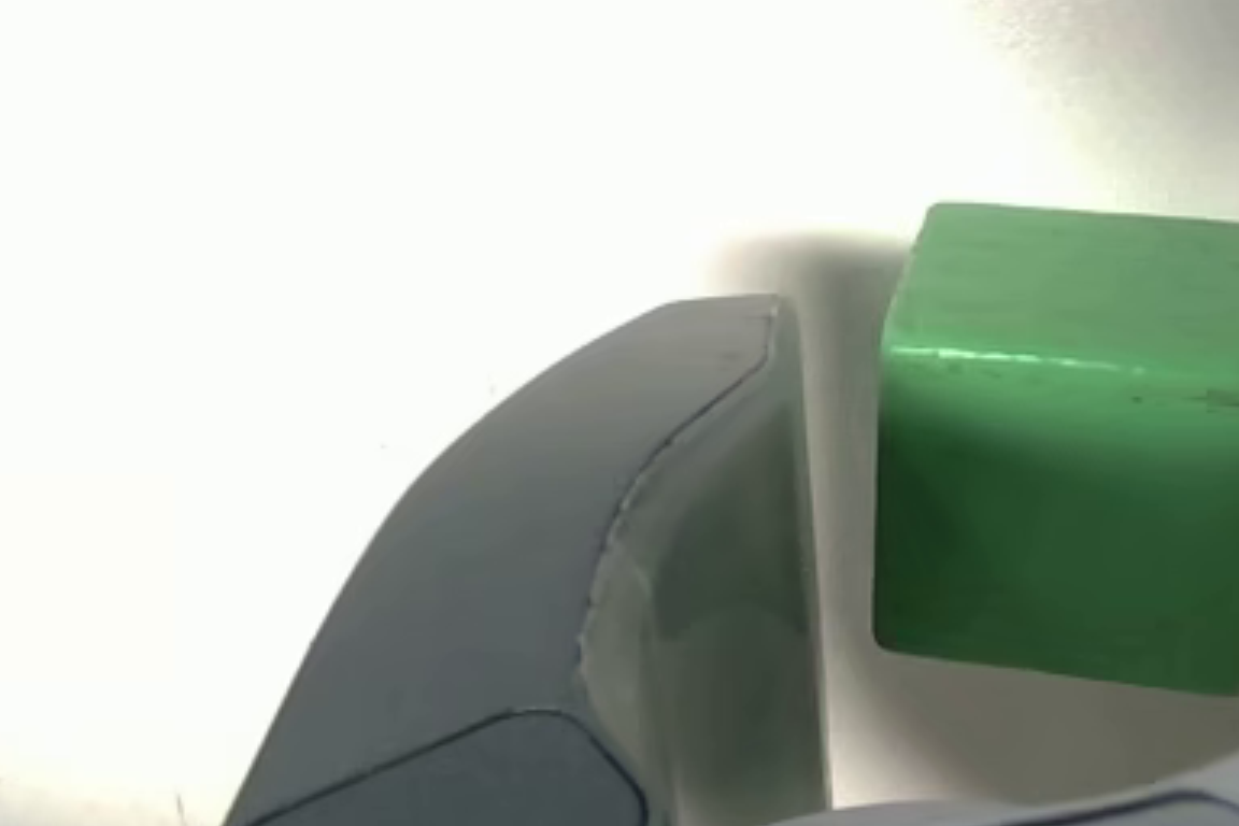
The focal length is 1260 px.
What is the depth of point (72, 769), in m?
0.257
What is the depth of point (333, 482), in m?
0.202
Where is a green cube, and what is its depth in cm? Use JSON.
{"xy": [1092, 372], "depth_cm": 11.7}
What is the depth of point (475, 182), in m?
0.169
